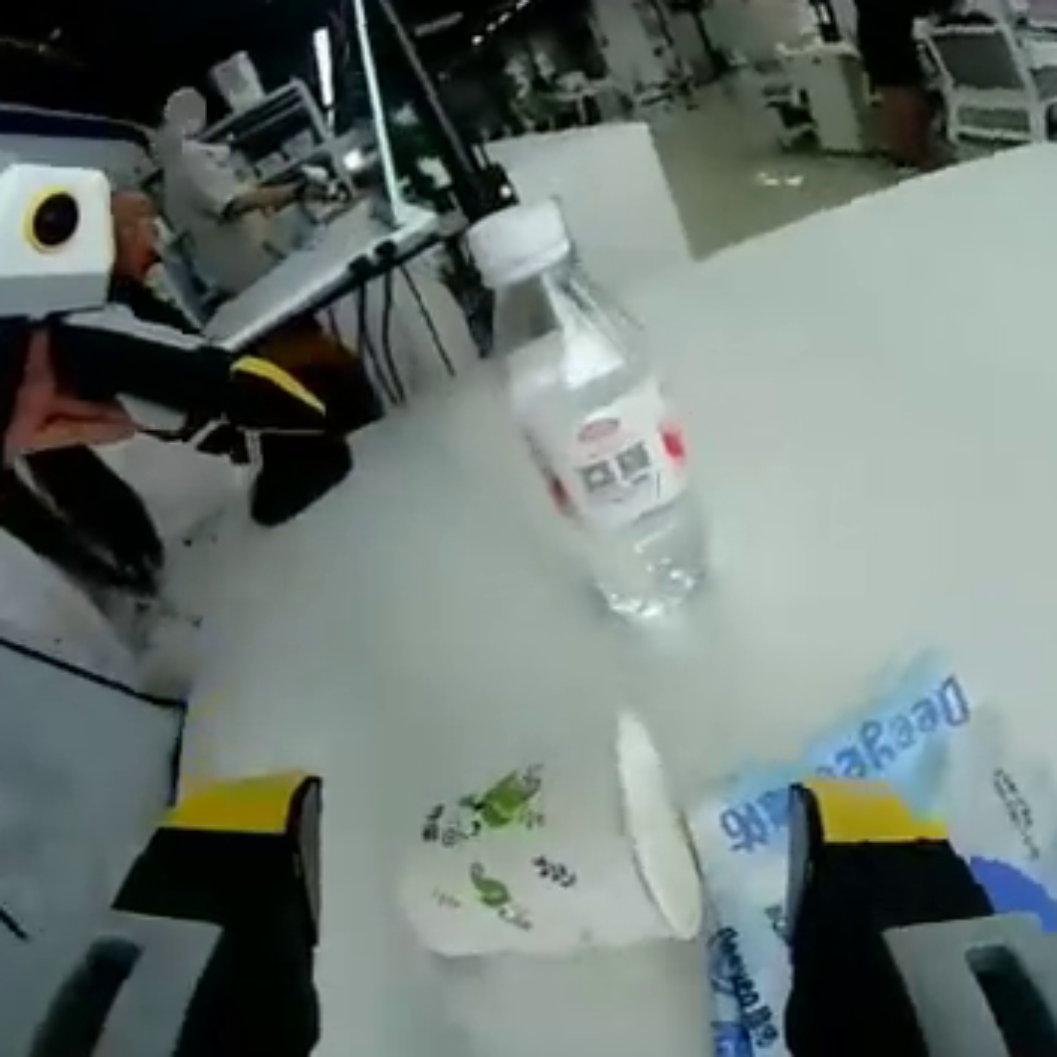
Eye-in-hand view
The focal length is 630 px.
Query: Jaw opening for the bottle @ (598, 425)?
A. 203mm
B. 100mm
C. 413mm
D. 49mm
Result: D.
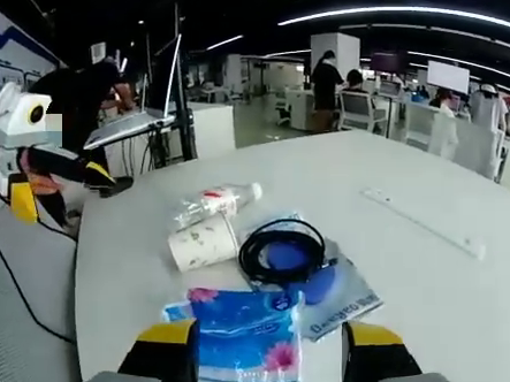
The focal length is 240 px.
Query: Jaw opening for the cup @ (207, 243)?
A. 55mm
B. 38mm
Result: A.
